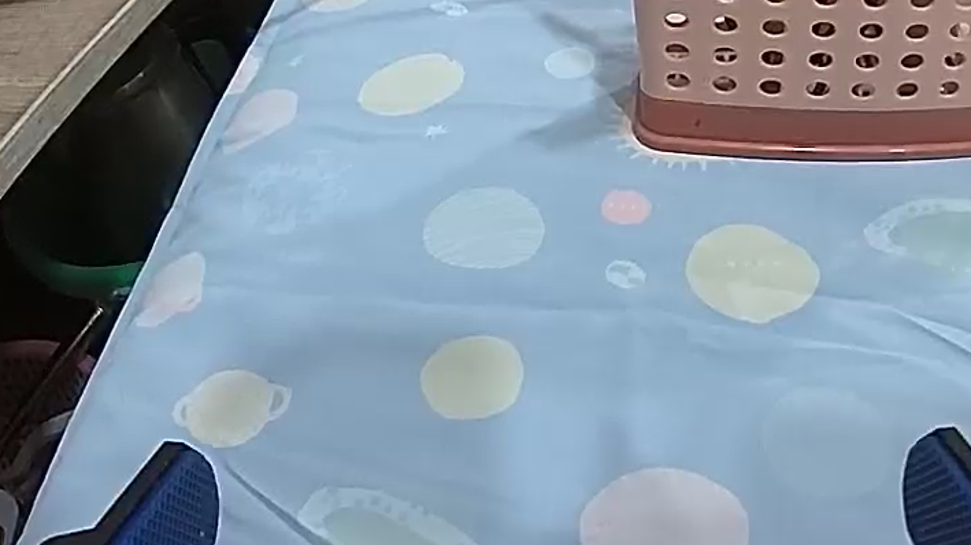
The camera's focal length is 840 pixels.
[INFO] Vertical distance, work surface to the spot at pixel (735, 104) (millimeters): 22
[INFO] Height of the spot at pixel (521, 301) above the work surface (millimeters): 0
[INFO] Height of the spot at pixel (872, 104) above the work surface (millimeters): 25
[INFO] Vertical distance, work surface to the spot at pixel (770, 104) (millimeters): 23
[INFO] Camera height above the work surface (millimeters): 235
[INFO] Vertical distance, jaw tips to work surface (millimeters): 121
